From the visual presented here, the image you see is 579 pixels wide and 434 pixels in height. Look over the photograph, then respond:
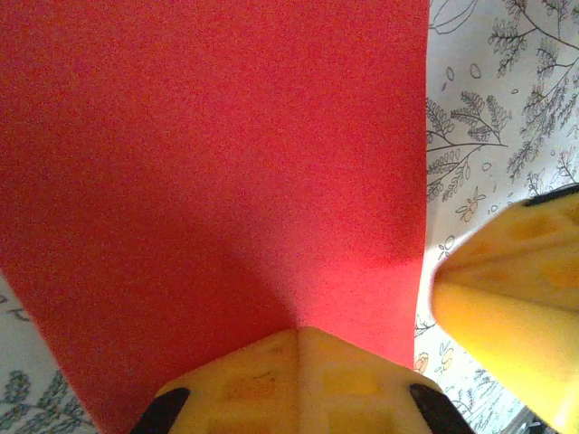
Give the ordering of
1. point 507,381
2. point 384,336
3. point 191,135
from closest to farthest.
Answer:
1. point 191,135
2. point 507,381
3. point 384,336

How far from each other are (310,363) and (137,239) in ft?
0.135

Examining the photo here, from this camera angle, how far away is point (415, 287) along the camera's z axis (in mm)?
121

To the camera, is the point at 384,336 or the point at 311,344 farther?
the point at 384,336

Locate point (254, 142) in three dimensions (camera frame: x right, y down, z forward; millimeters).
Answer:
(-7, -15, 69)

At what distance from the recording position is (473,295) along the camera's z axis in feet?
0.269

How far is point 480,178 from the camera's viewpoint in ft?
0.420

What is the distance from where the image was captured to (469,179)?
0.405 ft

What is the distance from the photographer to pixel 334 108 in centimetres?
7.7

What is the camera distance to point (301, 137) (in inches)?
2.94

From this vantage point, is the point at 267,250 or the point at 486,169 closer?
the point at 267,250

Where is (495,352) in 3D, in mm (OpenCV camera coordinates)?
(47, 31, 82)

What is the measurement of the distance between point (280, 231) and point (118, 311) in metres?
0.035

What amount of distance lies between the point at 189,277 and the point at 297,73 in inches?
1.78

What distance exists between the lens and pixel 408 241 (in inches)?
4.34

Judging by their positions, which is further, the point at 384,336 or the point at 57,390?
the point at 384,336

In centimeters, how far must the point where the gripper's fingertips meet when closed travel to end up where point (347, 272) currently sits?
2.4

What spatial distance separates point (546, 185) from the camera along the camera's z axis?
0.557 feet

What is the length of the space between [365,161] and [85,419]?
8.0 cm

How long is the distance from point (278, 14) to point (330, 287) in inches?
2.58

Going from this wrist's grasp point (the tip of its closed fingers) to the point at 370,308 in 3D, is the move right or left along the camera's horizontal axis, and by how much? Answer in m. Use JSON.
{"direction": "right", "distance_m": 0.022}

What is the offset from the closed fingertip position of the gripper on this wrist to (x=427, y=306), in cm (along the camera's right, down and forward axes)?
(5.0, 0.0, 4.0)

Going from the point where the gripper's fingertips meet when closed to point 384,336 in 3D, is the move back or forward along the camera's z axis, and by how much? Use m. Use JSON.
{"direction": "forward", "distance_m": 0.026}

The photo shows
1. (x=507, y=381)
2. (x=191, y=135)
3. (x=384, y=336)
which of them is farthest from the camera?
(x=384, y=336)

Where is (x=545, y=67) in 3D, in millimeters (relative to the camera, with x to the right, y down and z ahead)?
(95, -57, 131)

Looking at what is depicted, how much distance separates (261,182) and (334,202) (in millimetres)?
22

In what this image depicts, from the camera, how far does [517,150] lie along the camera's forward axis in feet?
0.456
